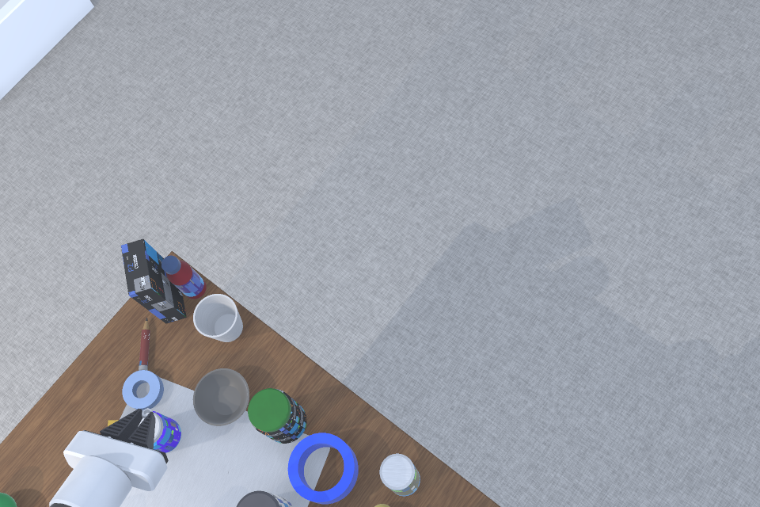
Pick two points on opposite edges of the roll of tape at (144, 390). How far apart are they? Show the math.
True size: about 7.2 cm
Edges: (125, 381), (160, 398)
Size in the image = sqrt((160 - 125)^2 + (398 - 381)^2) = 39 px
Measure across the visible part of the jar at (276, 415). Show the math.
True size: about 7.0 cm
Edges: (262, 433), (292, 398)
Size in the image = sqrt((292 - 262)^2 + (433 - 398)^2) = 46 px
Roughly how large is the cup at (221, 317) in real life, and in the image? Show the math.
True size: about 8.8 cm
Edges: (194, 309), (242, 324)
Size in the image = sqrt((242 - 194)^2 + (324 - 309)^2) = 50 px
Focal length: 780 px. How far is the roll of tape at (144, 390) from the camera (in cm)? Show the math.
Depth = focal length * true size / size in the image = 780 * 7.2 / 39 = 144.0 cm
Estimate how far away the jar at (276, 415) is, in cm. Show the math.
Depth = focal length * true size / size in the image = 780 * 7.0 / 46 = 118.7 cm
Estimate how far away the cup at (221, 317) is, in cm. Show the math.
Depth = focal length * true size / size in the image = 780 * 8.8 / 50 = 137.3 cm
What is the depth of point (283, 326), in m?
2.092
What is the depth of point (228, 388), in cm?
138.0
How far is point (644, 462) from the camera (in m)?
1.869
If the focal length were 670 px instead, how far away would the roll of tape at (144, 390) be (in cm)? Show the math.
Depth = focal length * true size / size in the image = 670 * 7.2 / 39 = 123.7 cm
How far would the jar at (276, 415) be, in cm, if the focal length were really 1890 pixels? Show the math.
Depth = focal length * true size / size in the image = 1890 * 7.0 / 46 = 287.6 cm
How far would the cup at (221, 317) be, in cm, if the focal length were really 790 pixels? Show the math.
Depth = focal length * true size / size in the image = 790 * 8.8 / 50 = 139.0 cm
